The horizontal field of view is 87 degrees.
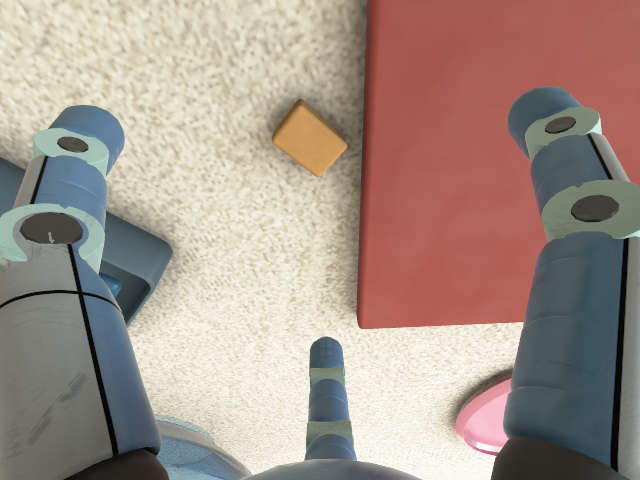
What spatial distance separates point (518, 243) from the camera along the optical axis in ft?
0.83

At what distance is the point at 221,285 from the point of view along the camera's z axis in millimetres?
303

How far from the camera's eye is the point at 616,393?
0.149 ft

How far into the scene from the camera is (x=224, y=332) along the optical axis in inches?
13.52

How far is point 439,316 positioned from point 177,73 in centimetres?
27.5

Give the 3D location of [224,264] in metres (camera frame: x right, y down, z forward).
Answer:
(-0.082, 0.021, 0.288)

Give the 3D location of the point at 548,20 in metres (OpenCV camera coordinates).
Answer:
(0.114, -0.109, 0.167)

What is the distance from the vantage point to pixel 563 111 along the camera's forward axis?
0.298 ft

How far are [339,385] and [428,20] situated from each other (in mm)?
181

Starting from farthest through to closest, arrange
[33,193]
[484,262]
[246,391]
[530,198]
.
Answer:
[246,391], [484,262], [530,198], [33,193]

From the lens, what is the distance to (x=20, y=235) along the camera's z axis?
62 millimetres

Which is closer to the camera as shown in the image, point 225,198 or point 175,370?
point 225,198

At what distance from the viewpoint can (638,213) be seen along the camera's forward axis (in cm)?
6.0

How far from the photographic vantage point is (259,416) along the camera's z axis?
0.45 m

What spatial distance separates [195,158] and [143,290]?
0.454 feet

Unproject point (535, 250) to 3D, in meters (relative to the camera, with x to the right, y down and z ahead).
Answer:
(0.166, 0.008, 0.257)

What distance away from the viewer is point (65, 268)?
6.1 centimetres

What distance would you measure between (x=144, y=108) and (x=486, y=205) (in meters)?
0.23

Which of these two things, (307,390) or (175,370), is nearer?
(175,370)

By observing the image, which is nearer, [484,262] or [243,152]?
[243,152]

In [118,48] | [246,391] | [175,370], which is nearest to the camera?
[118,48]

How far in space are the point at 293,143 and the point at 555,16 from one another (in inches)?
5.83

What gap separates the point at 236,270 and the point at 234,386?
19.1 cm
